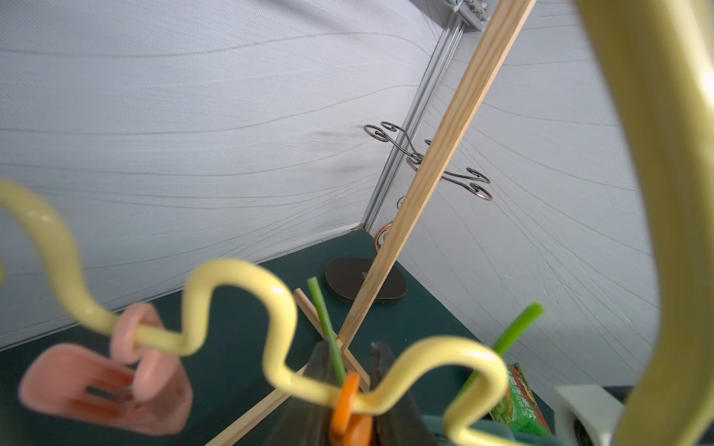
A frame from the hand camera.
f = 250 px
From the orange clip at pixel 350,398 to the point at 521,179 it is 60.1 cm.
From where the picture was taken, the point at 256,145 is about 41.7 cm away.
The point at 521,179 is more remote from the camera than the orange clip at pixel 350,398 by 46.8 cm.
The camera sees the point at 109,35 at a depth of 24.2 cm.
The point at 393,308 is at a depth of 58.5 cm.
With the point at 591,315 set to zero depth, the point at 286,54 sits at -13.0 cm.
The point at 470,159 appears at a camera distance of 59.4 cm.
